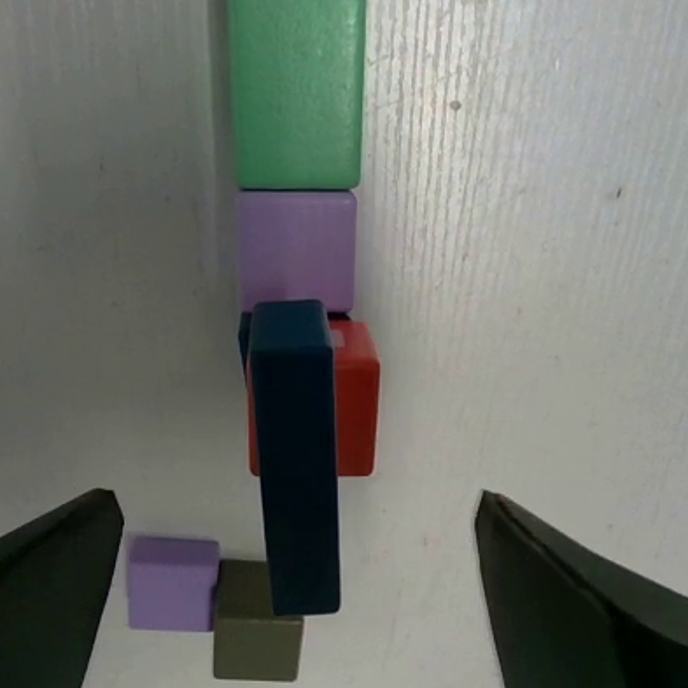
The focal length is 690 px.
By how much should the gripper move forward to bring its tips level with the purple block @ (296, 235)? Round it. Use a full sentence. The along-axis distance from the fingertips to the purple block @ (296, 235) works out to 0.06 meters.
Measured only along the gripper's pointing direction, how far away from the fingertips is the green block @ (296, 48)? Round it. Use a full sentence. In the pointing direction, the distance still to close between the jaws and the green block @ (296, 48) is 0.08 meters.
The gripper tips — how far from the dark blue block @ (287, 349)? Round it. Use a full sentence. The Euclidean distance from the gripper fingertips to the dark blue block @ (287, 349) is 0.04 meters.
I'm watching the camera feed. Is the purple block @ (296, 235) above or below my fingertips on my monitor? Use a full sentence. The purple block @ (296, 235) appears above the fingertips in the picture.
